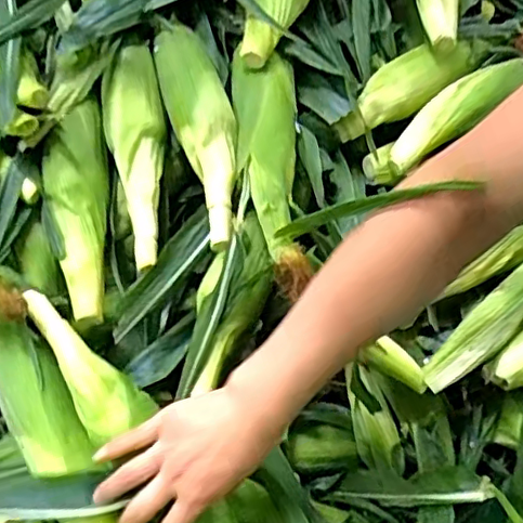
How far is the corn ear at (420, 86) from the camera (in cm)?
64.1
